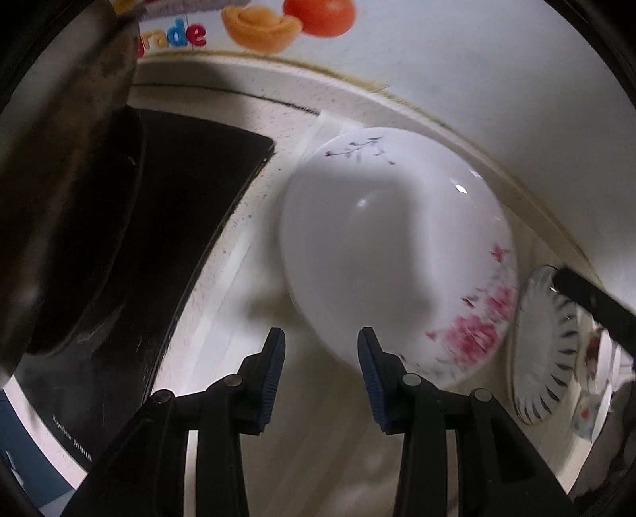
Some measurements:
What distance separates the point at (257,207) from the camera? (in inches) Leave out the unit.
8.4
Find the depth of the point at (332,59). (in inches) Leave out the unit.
7.6
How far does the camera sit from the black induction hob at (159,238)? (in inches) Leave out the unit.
7.4
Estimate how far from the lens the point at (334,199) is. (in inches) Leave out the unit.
8.1
